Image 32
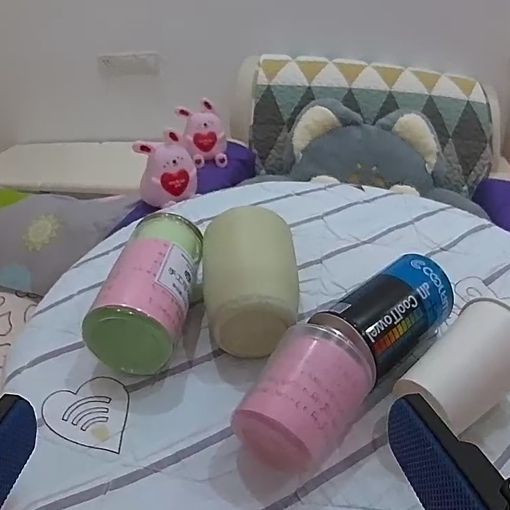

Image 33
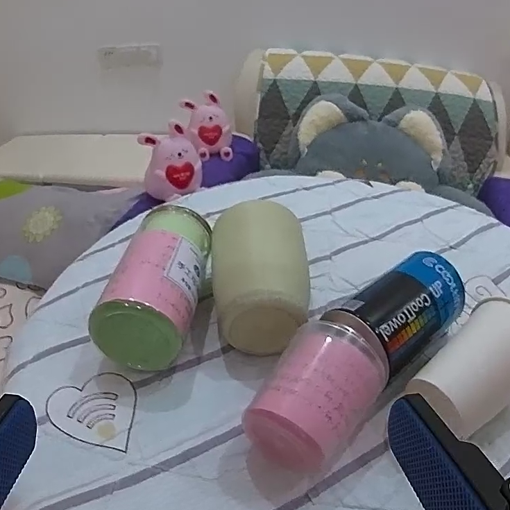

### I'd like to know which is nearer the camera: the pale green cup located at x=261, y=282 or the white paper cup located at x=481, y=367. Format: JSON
{"estimate": "white paper cup"}

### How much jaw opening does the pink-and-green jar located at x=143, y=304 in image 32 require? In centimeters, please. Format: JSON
{"estimate_cm": 6.4}

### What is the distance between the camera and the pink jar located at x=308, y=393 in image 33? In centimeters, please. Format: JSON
{"estimate_cm": 21.2}

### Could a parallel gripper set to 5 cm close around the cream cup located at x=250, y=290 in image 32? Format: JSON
{"estimate": false}

